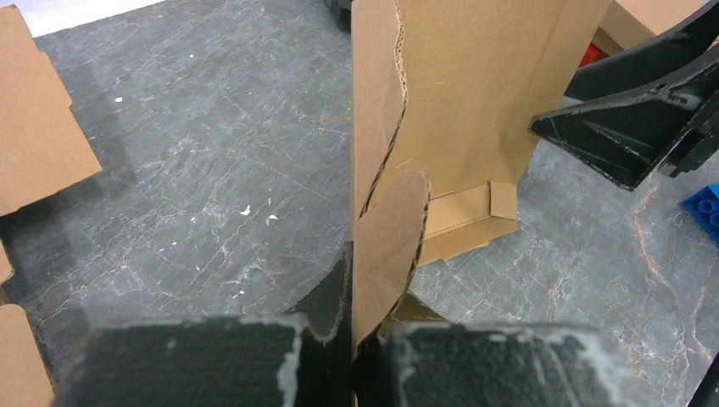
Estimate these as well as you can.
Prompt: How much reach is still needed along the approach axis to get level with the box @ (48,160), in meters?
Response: 0.121 m

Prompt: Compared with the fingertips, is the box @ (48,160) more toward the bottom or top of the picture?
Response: top

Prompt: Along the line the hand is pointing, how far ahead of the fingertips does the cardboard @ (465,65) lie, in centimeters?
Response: 11.8 cm

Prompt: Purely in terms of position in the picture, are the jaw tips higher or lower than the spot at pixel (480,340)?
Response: higher

